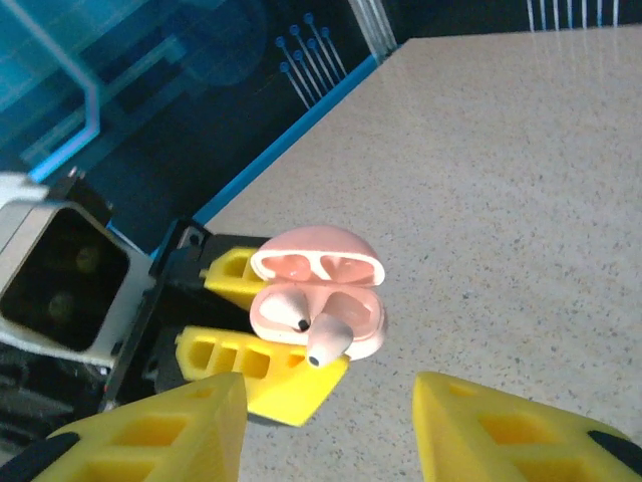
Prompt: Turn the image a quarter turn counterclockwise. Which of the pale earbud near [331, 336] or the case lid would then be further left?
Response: the case lid

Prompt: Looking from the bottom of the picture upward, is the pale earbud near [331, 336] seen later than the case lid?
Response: no

